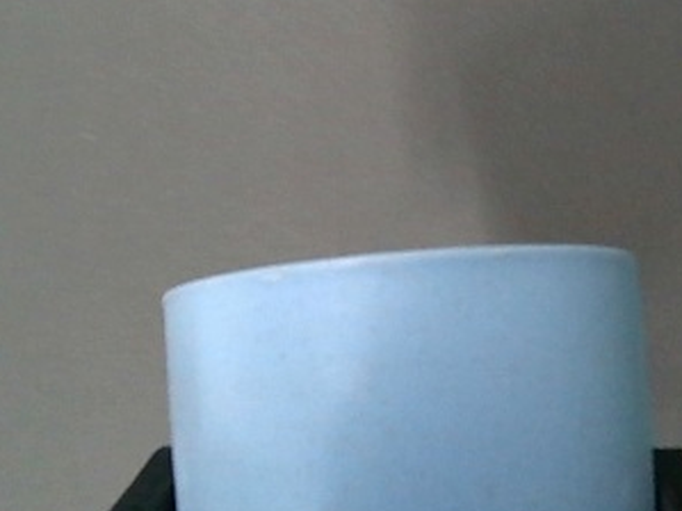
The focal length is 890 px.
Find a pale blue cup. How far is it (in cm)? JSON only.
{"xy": [409, 443], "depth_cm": 10.8}
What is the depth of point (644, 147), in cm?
27.6
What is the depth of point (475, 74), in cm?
27.9
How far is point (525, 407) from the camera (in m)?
0.112
